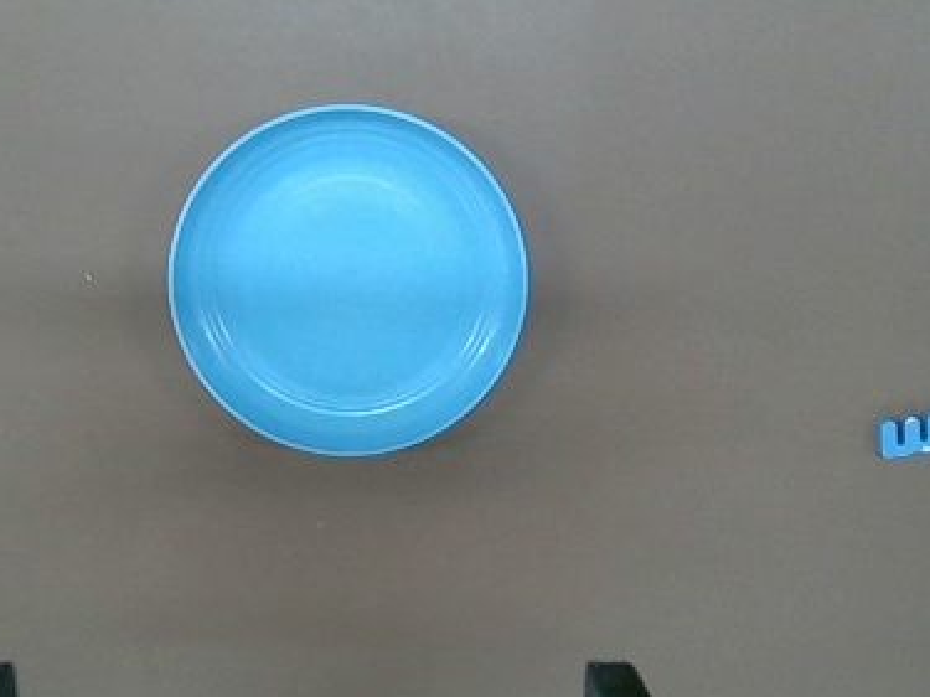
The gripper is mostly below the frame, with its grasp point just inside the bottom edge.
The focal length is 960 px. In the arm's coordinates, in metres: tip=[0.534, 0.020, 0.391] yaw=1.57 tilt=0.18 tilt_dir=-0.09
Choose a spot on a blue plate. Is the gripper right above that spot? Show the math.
Blue plate: pixel (348, 261)
Going straight down, the gripper lands at: (356, 248)
Error right in the picture ≈ -0.005 m
Error up in the picture ≈ -0.007 m
Picture right, in the arm's axes = (cos(yaw), sin(yaw)) = (cos(1.57), sin(1.57)) = (0.001, 1.000)
Picture up, in the arm's axes = (-sin(yaw), cos(yaw)) = (-1.000, 0.001)
Move = error right × picture right + error up × picture up = -0.005 × (0.001, 1.000) + (-0.007) × (-1.000, 0.001) = (0.007, -0.005) m
New position = tip + move = (0.534, 0.020) + (0.007, -0.005) = (0.541, 0.015) m
Length of the move = √(0.007² + (-0.005)²) = 0.009 m
Lined up (within 0.02 m)? 0.009 < 0.02, so yes
